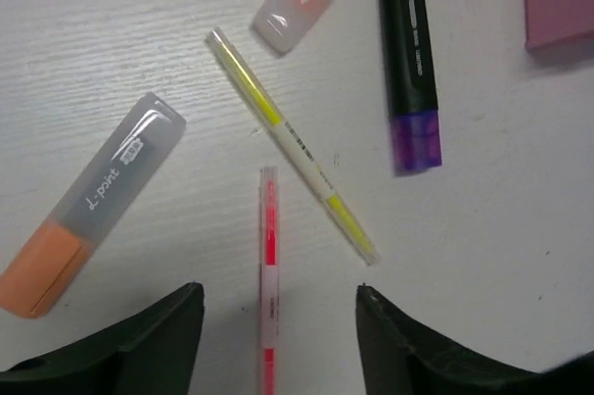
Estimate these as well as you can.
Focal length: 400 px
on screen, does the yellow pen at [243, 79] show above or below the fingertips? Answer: above
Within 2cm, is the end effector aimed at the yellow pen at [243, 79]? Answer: no
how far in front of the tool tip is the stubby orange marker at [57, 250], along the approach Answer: 2.8cm
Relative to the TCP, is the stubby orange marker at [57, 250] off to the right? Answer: no
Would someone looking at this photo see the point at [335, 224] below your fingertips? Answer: no
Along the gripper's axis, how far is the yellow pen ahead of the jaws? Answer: 10.8cm
